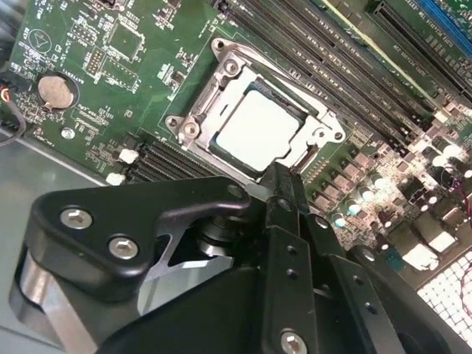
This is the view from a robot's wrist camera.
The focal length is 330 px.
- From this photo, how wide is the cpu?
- 4.4 cm wide.
